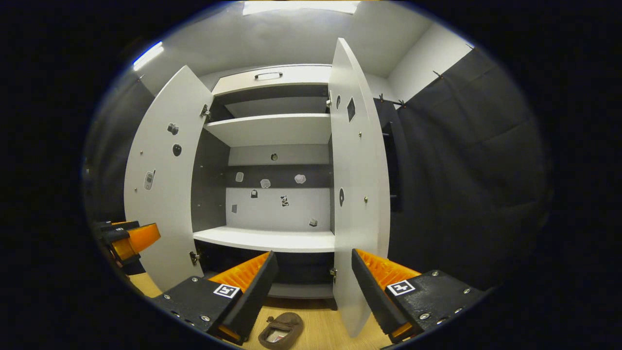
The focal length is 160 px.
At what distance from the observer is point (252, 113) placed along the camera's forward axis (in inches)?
25.53

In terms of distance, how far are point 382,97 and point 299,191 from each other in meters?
1.118

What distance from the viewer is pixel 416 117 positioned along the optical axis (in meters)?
0.850

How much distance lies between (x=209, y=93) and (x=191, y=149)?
0.884ft

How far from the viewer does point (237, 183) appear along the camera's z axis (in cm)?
67.3

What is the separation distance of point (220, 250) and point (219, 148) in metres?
0.529

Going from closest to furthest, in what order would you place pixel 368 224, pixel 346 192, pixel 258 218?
pixel 368 224 < pixel 346 192 < pixel 258 218

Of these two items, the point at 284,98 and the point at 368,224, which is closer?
the point at 368,224

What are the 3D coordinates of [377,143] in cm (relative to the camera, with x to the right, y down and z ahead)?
(7.5, -4.7, 16.3)

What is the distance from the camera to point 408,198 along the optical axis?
2.741 feet

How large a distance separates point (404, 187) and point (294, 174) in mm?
694

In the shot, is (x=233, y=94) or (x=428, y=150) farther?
(x=428, y=150)

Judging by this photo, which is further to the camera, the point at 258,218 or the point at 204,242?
the point at 258,218

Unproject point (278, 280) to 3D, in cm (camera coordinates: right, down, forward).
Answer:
(-12.4, 42.8, 45.1)

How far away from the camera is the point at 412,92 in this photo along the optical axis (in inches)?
47.80

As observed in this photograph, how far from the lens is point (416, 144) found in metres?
0.866

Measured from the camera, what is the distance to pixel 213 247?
0.497m

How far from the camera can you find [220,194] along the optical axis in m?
0.609

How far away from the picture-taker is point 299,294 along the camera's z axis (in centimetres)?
36.1

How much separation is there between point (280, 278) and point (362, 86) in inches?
26.67

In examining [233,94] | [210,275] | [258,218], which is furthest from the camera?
[258,218]

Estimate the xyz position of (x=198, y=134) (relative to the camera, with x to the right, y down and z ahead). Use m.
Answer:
(-0.400, -0.179, 0.419)

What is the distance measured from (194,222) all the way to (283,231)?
366mm
